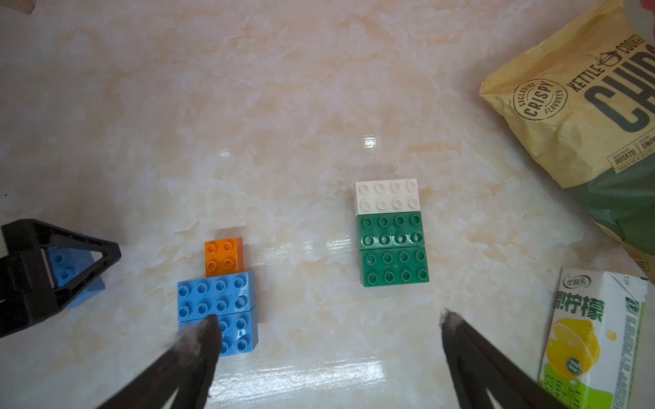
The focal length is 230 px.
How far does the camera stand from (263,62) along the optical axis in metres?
0.30

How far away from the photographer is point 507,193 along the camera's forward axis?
0.28 metres

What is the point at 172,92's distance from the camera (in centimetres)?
28.6

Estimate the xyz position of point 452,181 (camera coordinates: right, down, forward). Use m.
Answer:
(0.155, -0.023, 0.282)

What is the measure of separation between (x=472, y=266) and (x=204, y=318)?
28.5 centimetres

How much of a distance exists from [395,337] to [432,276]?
0.244ft

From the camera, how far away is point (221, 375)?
0.23 metres

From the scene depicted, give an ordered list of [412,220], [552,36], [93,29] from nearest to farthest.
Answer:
[412,220], [552,36], [93,29]

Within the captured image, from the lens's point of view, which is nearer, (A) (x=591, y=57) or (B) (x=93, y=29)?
(A) (x=591, y=57)

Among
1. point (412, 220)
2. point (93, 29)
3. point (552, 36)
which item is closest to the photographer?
point (412, 220)

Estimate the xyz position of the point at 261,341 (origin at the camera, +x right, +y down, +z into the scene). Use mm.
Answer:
(-67, 136, 239)

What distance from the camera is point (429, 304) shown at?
254 millimetres

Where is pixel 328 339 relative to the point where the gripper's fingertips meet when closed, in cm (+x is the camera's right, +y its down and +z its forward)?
(0.2, 8.5, 14.7)

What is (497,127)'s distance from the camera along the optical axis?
298mm

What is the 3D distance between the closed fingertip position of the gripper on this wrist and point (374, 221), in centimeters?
14.6

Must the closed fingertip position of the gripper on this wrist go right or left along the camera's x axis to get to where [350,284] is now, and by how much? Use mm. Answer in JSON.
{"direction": "right", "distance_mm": 27}

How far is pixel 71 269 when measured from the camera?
202mm

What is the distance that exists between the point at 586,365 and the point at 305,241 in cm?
28.9

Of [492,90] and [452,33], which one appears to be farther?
[452,33]

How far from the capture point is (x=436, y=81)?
1.005ft

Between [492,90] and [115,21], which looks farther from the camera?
[115,21]

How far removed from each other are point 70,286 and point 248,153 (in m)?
0.19

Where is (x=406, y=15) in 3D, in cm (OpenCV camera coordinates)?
(11.4, -24.6, 32.5)

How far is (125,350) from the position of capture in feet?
0.76

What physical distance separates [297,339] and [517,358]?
23.9 centimetres

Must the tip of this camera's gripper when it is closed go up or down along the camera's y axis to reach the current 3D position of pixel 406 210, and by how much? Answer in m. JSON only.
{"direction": "up", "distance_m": 0.042}

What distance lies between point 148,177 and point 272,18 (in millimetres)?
250
